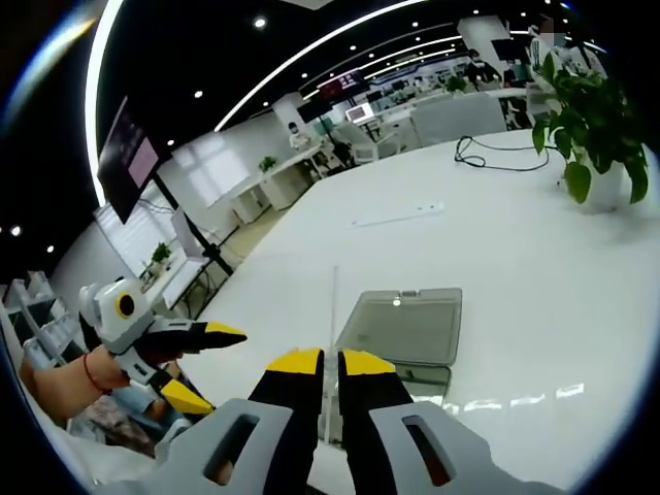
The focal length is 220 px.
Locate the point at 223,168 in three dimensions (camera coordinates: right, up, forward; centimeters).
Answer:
(-274.0, 214.3, 479.5)

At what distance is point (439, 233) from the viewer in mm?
410

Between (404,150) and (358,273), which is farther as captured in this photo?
(404,150)

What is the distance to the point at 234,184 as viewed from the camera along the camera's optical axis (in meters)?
5.01

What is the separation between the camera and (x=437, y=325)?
0.25 metres

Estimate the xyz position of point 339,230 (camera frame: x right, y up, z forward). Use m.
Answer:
(0.026, 0.065, 0.635)

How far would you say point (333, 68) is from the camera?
4386 millimetres

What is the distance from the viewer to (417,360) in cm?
20.8

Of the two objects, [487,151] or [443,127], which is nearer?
[487,151]

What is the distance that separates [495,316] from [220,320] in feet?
2.18

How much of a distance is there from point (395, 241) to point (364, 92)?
250.2cm

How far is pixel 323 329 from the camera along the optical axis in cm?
37.2

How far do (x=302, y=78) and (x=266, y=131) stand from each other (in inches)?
77.21

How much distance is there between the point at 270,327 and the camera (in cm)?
44.4

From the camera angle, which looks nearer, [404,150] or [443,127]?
[443,127]

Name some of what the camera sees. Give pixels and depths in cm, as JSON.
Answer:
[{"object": "divider", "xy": [332, 300], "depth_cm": 42.0}, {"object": "box", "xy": [404, 328], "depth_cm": 27.1}]

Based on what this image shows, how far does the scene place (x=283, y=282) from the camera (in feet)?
1.86

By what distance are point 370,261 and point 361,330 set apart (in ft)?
0.62
